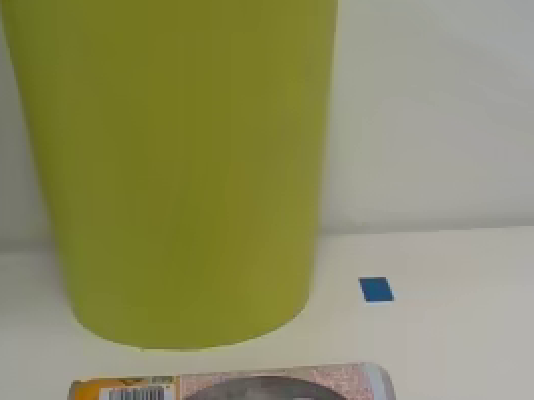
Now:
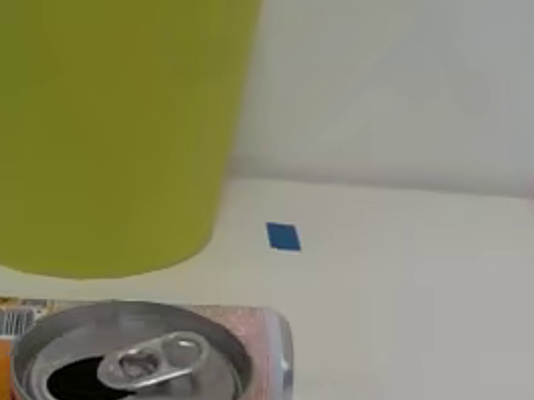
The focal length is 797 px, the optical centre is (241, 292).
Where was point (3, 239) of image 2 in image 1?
[122, 322]
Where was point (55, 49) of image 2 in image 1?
[154, 152]
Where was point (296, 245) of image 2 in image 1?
[389, 295]
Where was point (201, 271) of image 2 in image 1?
[303, 331]
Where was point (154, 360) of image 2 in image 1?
out of view
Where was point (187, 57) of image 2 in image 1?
[270, 142]
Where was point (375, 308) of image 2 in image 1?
[471, 348]
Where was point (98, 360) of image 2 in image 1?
out of view
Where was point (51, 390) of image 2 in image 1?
out of view
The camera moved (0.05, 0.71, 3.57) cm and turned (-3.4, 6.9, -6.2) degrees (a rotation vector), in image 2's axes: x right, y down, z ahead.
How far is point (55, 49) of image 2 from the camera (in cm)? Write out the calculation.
Match in image 1: (154, 152)
Lens distortion: small
Corrected for the turn = (154, 152) rotated by (3.4, -6.9, 6.2) degrees = (72, 85)
Parallax in y = 85 - 49 = 36 px
Pixels from centre = 85 - 292 = -207 px
Depth = (focal length * move down - pixels from centre * move ahead) / parallax = (797 * 0.71 - (-207) * 3.57) / 36 = (565.87 - (-738.99)) / 36 = 1304.86 / 36 = 36.2 cm
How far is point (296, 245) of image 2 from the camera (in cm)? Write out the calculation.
Match in image 1: (389, 295)
Lens distortion: small
Corrected for the turn = (389, 295) rotated by (3.4, -6.9, 6.2) degrees = (293, 259)
Parallax in y = 259 - 245 = 14 px
Pixels from centre = 259 - 292 = -33 px
Depth = (focal length * move down - pixels from centre * move ahead) / parallax = (797 * 0.71 - (-33) * 3.57) / 14 = (565.87 - (-117.81)) / 14 = 683.68 / 14 = 48.8 cm
